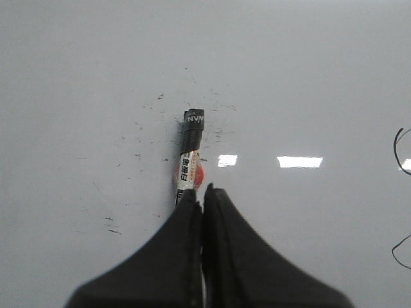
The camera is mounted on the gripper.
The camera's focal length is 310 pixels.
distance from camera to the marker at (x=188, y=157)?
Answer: ~12.2 in
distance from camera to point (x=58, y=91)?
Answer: ~13.3 in
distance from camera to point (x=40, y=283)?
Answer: ~12.6 in
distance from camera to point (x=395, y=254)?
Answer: ~12.8 in
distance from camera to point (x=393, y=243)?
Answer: ~12.8 in
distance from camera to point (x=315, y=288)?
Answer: ~2.4 in
